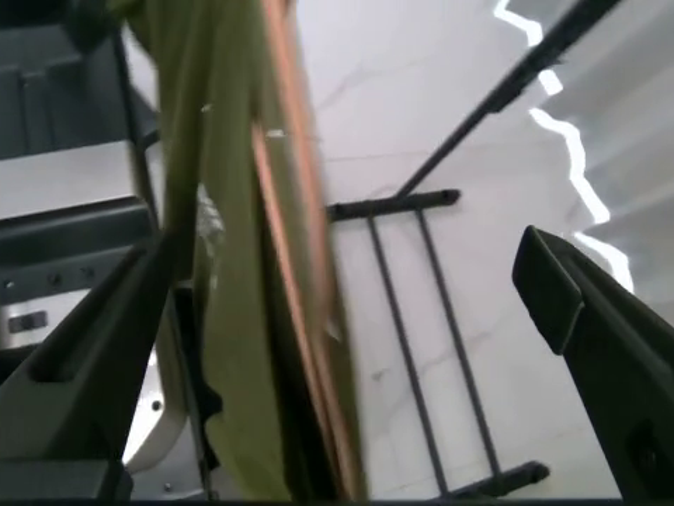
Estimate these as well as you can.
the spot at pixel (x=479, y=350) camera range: 46.1 in
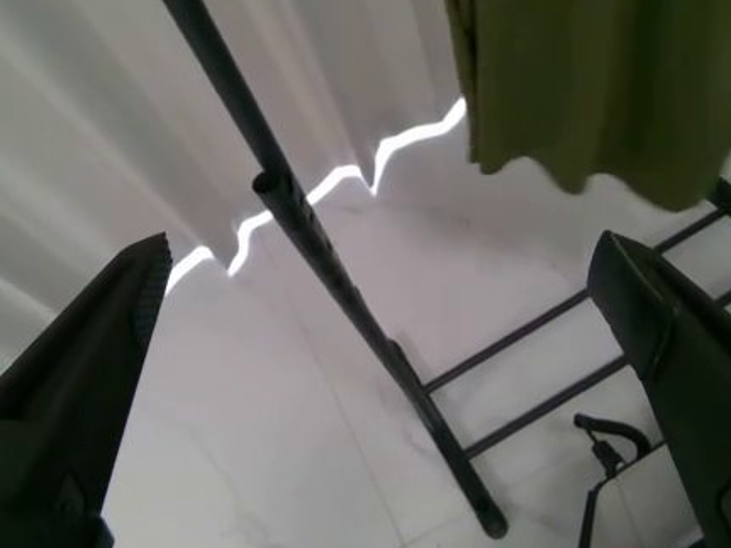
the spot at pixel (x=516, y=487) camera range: 37.8 in
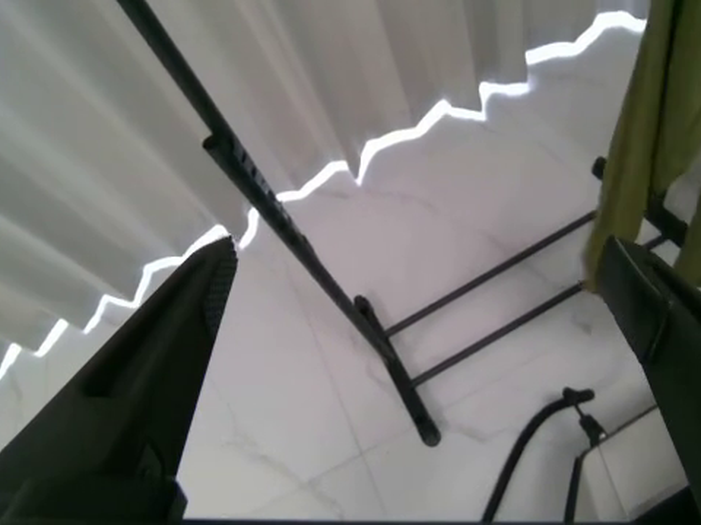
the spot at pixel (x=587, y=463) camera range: 26.1 in
